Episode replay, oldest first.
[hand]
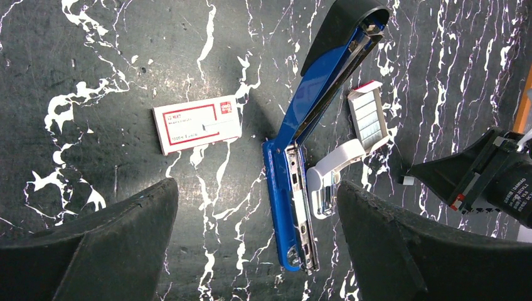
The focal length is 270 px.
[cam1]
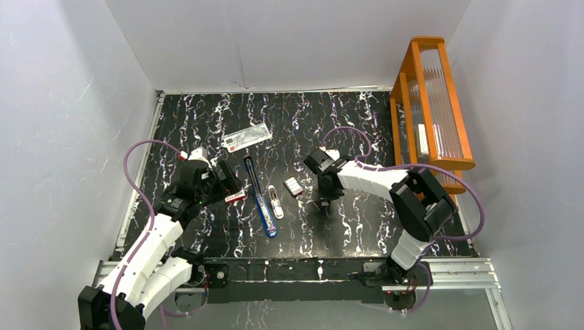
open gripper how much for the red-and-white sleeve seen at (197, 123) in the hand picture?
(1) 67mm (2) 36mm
(2)
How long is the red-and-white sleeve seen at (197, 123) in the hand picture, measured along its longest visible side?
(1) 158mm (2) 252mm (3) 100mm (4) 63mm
(4)
